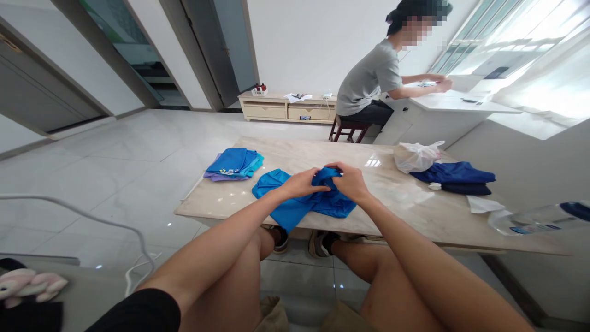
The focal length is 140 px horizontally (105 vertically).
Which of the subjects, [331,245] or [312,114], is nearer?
[331,245]

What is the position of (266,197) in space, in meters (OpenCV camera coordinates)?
(-0.058, 0.093, 0.321)

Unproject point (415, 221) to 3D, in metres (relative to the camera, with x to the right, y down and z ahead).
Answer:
(0.458, 0.271, 0.534)

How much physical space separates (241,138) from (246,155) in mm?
369

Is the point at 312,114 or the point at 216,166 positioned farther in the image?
the point at 312,114

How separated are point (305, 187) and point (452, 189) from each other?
72.4 cm

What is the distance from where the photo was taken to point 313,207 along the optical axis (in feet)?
1.763

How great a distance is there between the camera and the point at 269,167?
747mm

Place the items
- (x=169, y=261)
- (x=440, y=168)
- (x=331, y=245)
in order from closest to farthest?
(x=169, y=261) < (x=331, y=245) < (x=440, y=168)

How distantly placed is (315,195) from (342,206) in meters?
0.119

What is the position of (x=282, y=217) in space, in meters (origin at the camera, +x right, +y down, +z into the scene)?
(-0.035, 0.239, 0.505)

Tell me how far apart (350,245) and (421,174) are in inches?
22.08

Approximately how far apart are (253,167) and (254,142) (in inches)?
12.91

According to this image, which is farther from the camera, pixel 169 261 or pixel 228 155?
pixel 228 155

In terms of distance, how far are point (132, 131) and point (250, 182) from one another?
2.432 metres

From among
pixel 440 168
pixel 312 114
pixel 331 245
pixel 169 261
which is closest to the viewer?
pixel 169 261

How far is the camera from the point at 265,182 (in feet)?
2.152

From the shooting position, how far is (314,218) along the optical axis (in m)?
0.525

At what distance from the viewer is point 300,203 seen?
1.747 ft

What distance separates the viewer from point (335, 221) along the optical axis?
0.513m

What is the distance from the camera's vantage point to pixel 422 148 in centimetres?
68.4

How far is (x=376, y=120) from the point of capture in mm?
1208

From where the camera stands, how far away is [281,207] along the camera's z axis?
0.522m
